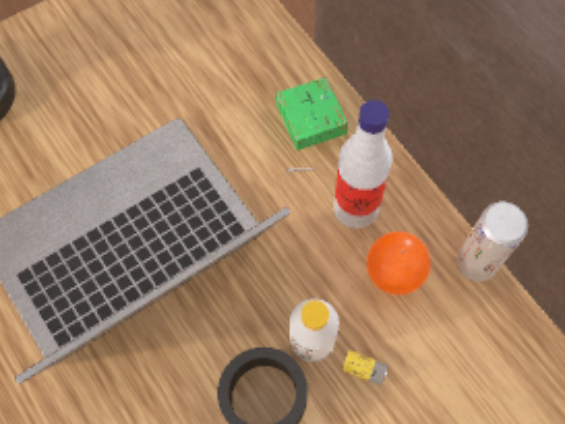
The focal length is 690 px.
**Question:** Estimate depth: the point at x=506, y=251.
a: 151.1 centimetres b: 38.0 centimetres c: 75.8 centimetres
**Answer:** c

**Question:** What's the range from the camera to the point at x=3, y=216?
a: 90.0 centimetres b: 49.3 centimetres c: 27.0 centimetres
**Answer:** a

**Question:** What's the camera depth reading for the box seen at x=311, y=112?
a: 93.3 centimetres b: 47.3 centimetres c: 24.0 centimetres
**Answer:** a

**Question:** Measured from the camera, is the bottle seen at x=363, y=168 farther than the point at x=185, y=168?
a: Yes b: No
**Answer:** b

